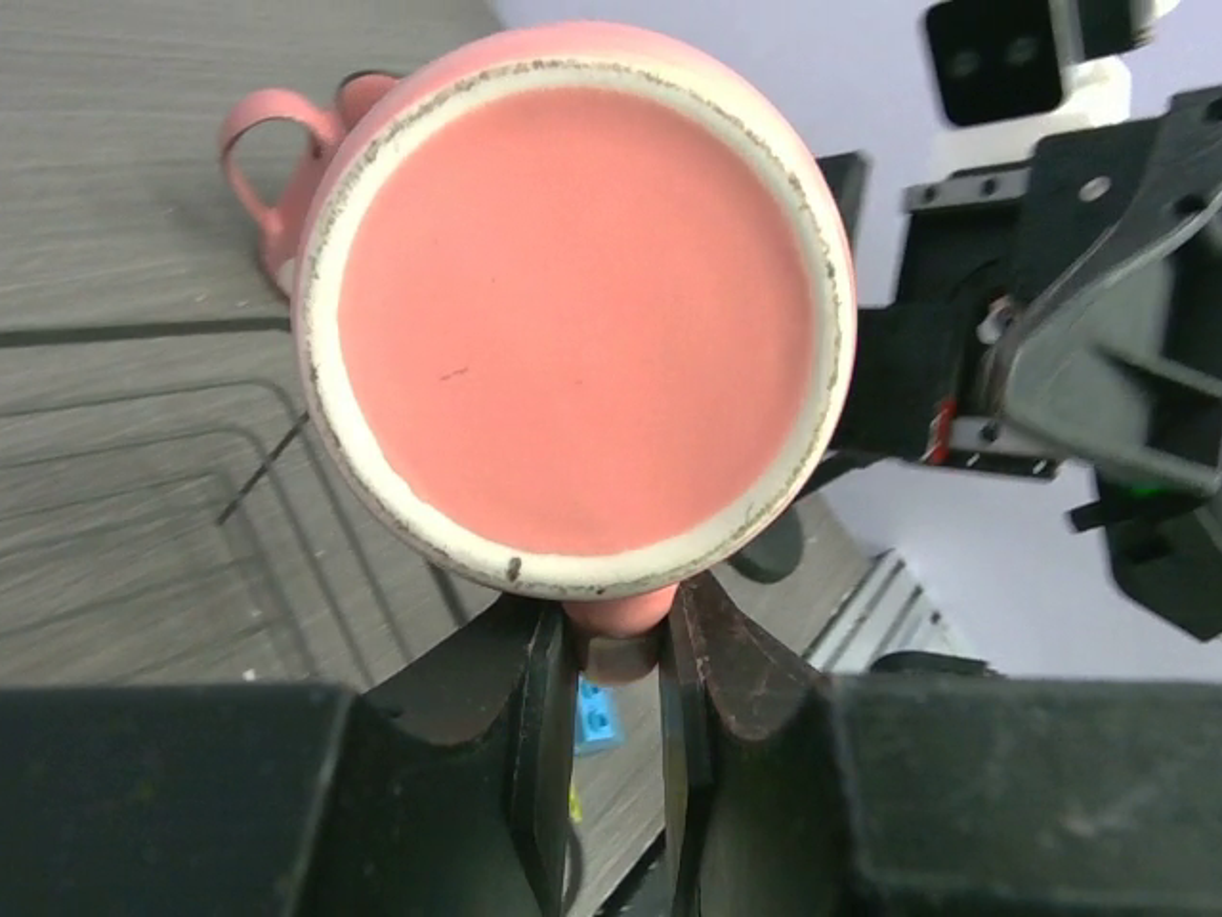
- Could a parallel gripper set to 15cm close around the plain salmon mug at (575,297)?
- yep
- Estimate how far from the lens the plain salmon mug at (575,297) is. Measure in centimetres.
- 8.5cm
